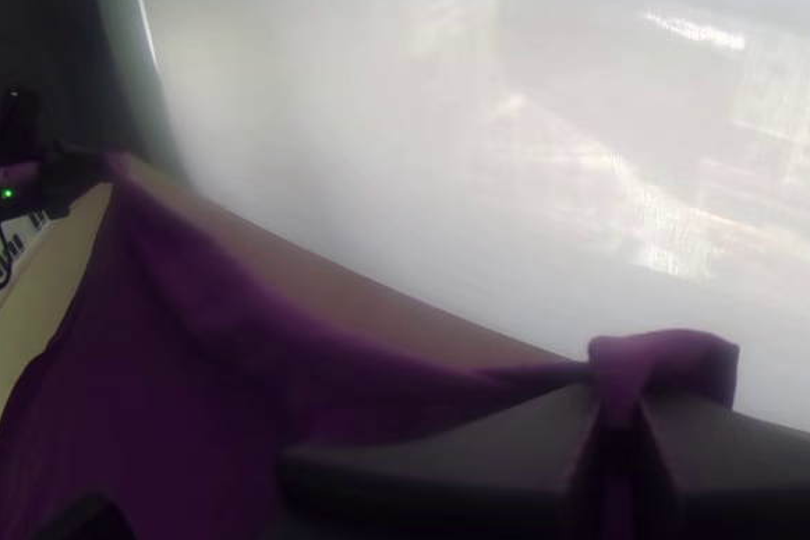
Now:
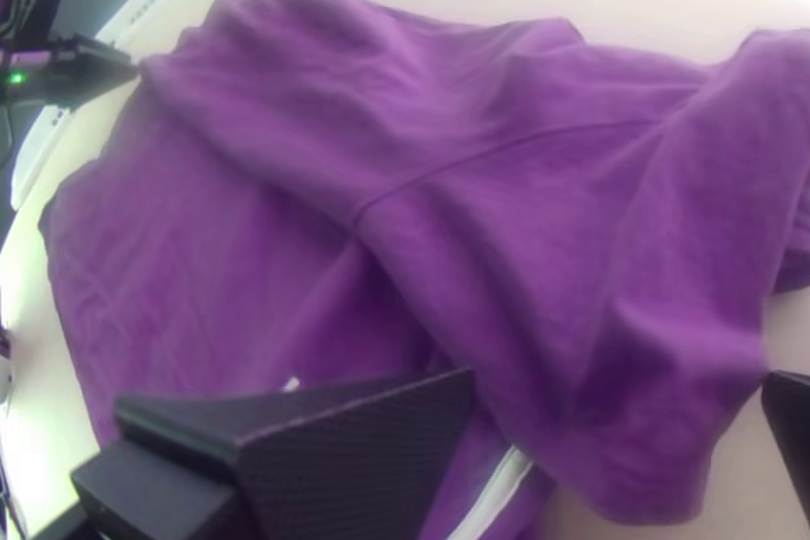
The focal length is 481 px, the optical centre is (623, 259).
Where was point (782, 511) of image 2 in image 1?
out of view
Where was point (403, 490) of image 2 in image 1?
on the gripper
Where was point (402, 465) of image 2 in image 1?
on the gripper
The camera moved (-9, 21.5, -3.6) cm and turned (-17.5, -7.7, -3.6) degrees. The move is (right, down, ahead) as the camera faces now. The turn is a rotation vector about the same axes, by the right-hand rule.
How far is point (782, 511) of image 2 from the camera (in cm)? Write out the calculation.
Match in image 1: out of view, so can't triangulate
Estimated depth ≈ 14.6 cm
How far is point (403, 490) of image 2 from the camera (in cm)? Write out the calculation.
Match in image 1: it moves with the camera, so can't triangulate
Estimated depth ≈ 7.4 cm
